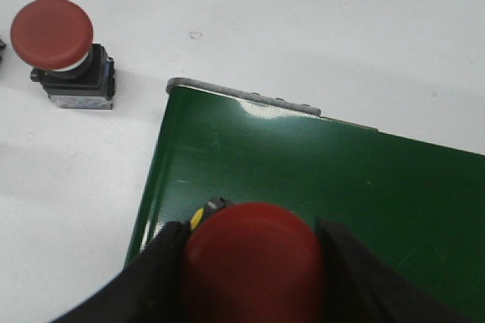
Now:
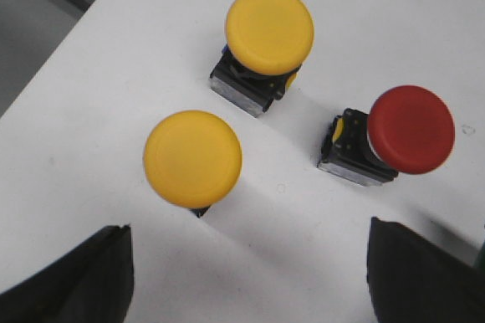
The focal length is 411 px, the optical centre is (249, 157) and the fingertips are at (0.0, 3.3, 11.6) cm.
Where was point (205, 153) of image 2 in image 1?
out of view
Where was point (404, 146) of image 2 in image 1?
[40, 46]
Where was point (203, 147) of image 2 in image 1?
out of view
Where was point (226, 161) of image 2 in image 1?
out of view
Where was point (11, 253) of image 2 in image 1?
out of view
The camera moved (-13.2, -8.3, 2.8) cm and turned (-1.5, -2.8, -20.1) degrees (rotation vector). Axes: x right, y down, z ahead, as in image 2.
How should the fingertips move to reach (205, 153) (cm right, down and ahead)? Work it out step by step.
Same point in image 1: out of view, so can't triangulate
Estimated depth ≈ 16.0 cm
Right of the camera = (x − centre x) × depth / focal length = (205 − 249) × 16.0 / 411 = -1.7 cm
Down from the camera = (y − centre y) × depth / focal length = (153 − 157) × 16.0 / 411 = -0.2 cm
From the fingertips = (right, down, depth) − fingertips = (-1.7, -0.2, 16.0) − (0.0, 3.3, 11.6) = (-1.7, -3.5, 4.4) cm
Is that point where the fingertips would close? no
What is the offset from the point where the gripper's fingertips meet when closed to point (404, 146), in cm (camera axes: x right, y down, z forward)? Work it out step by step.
Same point in image 1: (40, 46)
Lens distortion: small
Without the rotation = (40, 46) rotated by (1.5, 2.8, 20.1) degrees = (114, -24)
Parallax in x = 114 − 404 = -290 px
Pixels from centre = 114 − 249 = -135 px
Depth = (focal length × move right − pixels from centre × move ahead) / parallax = (411 × (-13.2) − (-135) × 2.8) / (-290) = (-5425.2 − (-378)) / (-290) = -5047.2 / (-290) = 17.4 cm
Right of the camera = (x − centre x) × depth / focal length = (404 − 249) × 17.4 / 411 = 6.6 cm
Down from the camera = (y − centre y) × depth / focal length = (146 − 157) × 17.4 / 411 = -0.5 cm
From the fingertips = (right, down, depth) − fingertips = (6.6, -0.5, 17.4) − (0.0, 3.3, 11.6) = (6.6, -3.8, 5.8) cm
Is that point where the fingertips would close? no
